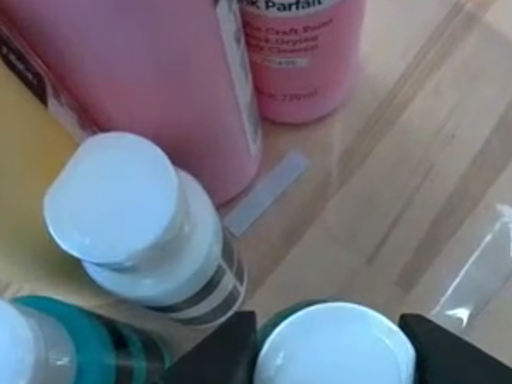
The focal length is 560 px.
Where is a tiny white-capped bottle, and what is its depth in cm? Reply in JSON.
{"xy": [130, 213], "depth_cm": 11.3}
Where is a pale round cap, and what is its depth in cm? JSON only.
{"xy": [334, 367], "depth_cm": 9.0}
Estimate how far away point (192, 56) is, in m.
0.13
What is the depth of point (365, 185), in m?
0.22
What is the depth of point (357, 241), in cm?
21.4
